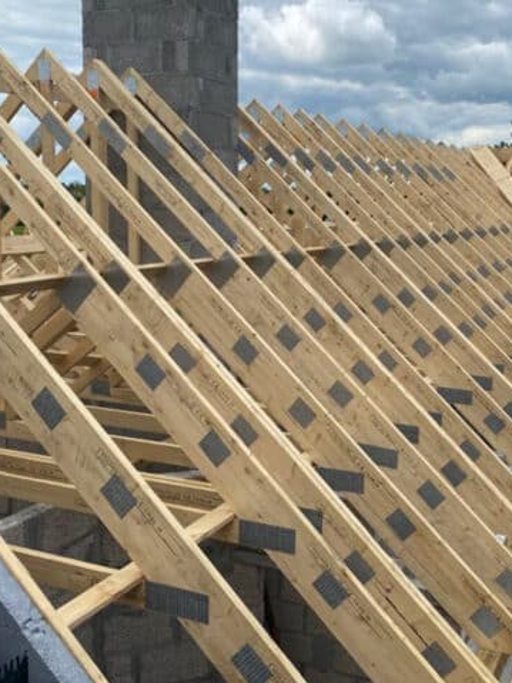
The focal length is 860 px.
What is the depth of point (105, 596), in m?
3.330
